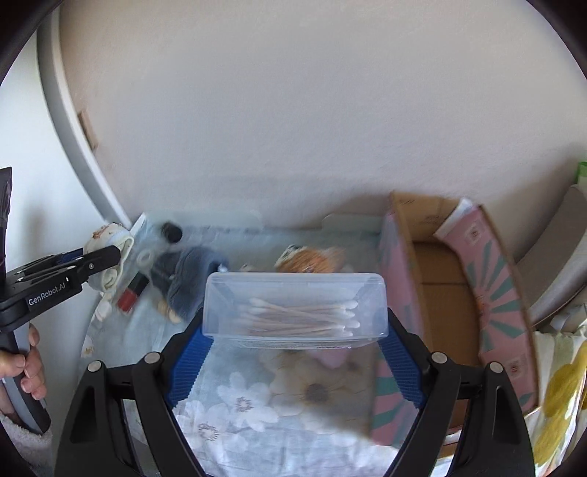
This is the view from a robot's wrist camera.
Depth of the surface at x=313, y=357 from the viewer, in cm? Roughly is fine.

23 cm or so.

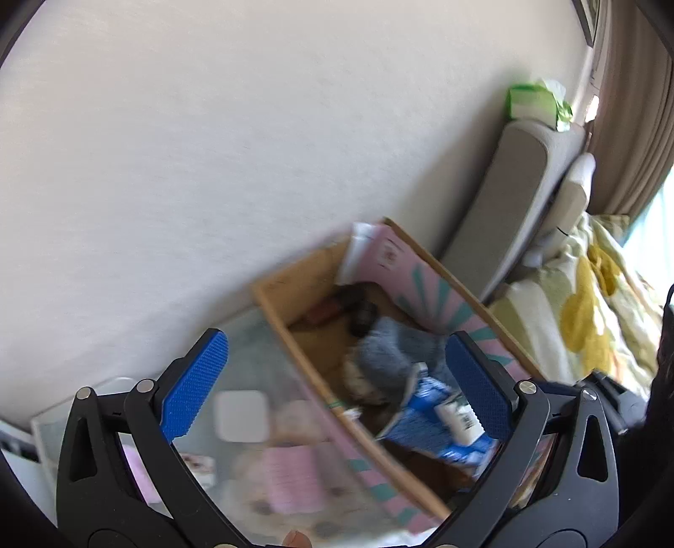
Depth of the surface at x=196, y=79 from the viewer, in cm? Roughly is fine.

9 cm or so.

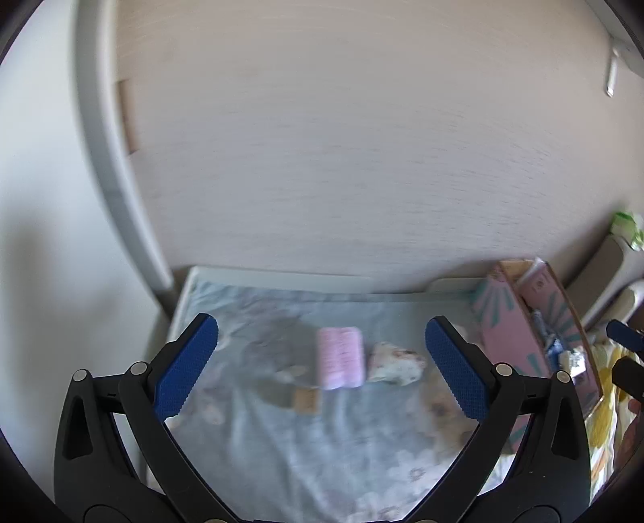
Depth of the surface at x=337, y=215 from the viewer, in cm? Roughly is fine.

30 cm or so.

